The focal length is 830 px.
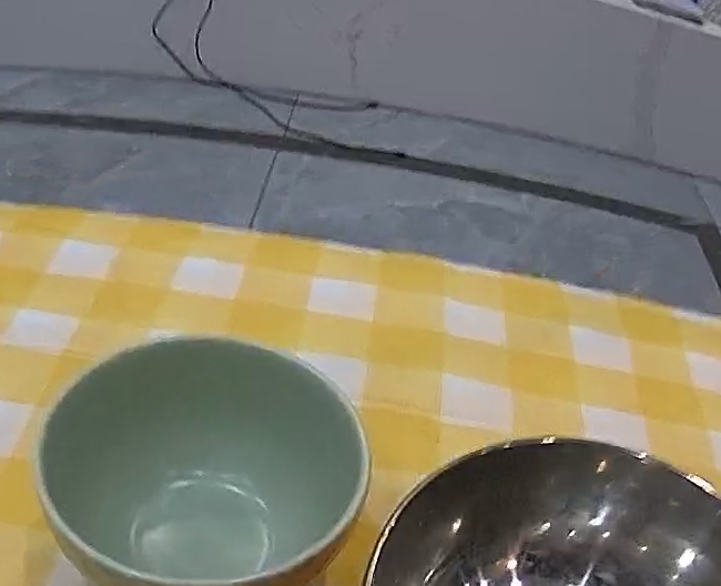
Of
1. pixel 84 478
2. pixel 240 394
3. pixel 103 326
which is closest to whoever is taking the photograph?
pixel 84 478

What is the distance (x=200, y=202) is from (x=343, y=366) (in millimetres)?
888

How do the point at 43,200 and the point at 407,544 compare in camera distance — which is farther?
the point at 43,200

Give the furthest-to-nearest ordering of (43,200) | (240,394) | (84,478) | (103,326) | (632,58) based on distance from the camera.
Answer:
(632,58)
(43,200)
(103,326)
(240,394)
(84,478)

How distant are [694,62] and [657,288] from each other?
1.679 feet

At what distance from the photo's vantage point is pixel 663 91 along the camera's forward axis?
4.761 ft

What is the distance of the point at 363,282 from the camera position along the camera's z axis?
0.39m

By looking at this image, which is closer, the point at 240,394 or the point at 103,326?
the point at 240,394

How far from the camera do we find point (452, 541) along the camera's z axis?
199mm

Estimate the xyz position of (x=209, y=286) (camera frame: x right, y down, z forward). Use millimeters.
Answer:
(-67, -4, 368)

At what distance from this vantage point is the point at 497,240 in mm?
1216

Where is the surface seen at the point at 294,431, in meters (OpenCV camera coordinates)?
(-0.020, 0.043, 0.254)

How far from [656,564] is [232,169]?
1138mm

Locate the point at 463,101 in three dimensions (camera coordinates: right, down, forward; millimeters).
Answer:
(190, -359, 1509)

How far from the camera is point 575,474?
0.694ft

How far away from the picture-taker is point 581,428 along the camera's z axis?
33.0cm

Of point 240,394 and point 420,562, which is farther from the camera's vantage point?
point 240,394

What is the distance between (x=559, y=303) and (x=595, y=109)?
1.20 meters

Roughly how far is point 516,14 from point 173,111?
622mm

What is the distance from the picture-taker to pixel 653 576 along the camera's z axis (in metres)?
0.20

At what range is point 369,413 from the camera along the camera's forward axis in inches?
12.51

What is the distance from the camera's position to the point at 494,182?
1362 millimetres

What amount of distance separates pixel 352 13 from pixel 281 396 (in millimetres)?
1285
